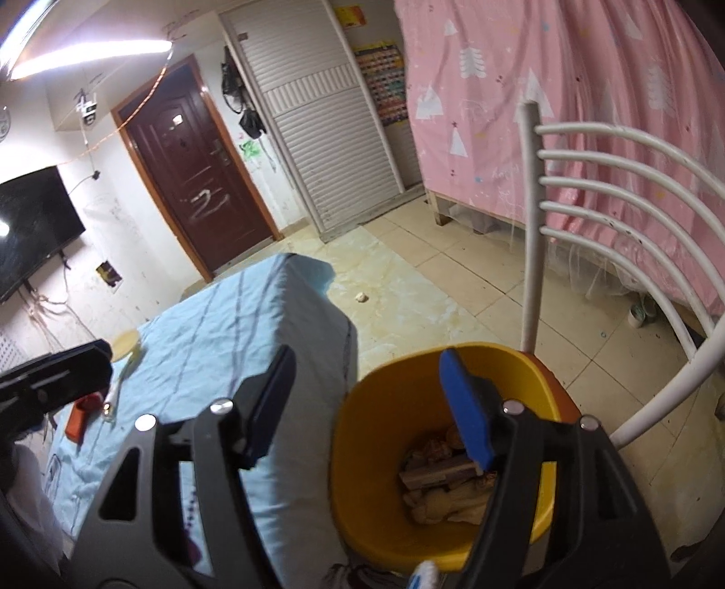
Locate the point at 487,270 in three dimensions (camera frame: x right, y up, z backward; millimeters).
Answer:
(596, 74, -1298)

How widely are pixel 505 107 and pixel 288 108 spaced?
54.58 inches

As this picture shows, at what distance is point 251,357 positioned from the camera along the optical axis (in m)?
0.212

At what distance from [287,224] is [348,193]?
0.844 metres

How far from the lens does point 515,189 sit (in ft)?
3.334

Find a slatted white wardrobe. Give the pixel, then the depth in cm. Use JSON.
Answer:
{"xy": [316, 122], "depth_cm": 168.7}

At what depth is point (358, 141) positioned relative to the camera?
1861mm

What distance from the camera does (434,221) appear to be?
1.840 m

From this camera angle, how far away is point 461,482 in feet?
1.018

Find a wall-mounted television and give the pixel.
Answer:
[32,226]

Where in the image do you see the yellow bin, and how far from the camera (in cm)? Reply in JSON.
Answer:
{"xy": [385, 407], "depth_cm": 31.7}

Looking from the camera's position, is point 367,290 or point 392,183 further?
point 392,183

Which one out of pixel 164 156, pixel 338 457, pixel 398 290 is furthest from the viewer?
pixel 164 156

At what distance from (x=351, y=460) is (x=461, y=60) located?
142.3 centimetres

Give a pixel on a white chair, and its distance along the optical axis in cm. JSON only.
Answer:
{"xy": [532, 226], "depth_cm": 34.5}

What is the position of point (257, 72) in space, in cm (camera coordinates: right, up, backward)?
(-73.3, 142.6, -135.2)

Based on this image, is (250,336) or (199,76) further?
(199,76)

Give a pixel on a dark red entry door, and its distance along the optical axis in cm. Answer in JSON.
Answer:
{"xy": [199, 167], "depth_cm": 201.9}

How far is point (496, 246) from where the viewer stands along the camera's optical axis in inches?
55.52

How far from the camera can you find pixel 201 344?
25.2 centimetres

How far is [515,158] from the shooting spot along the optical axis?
944 millimetres

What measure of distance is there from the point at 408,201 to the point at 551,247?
1431mm
